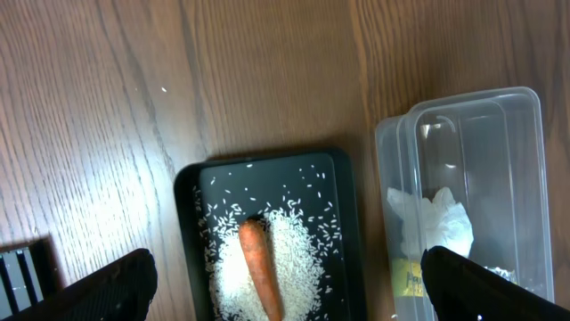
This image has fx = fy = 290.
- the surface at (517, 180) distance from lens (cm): 30
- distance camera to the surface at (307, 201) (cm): 35
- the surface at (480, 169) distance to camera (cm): 35
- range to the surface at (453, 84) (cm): 36
